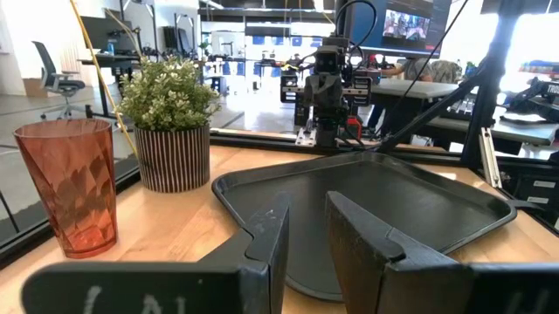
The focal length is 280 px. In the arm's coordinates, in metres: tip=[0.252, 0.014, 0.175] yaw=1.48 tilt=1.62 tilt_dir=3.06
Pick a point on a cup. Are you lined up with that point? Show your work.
Cup: pixel (65, 145)
Where the gripper would land if it went straight down: below the image
Offset right in the image ≈ -0.239 m
Offset up in the image ≈ 0.184 m
Image right, in the arm's axes = (cos(yaw), sin(yaw)) = (cos(1.48), sin(1.48)) = (0.091, 0.996)
Image up, in the arm's axes = (-sin(yaw), cos(yaw)) = (-0.996, 0.091)
Move = offset right × image right + offset up × image up = -0.239 × (0.091, 0.996) + 0.184 × (-0.996, 0.091) = (-0.205, -0.221) m
New position = tip + move = (0.252, 0.014) + (-0.205, -0.221) = (0.047, -0.207) m
Length of the move = √((-0.205)² + (-0.221)²) = 0.301 m
Lined up (within 0.02 m)? 0.301 ≥ 0.02, so no
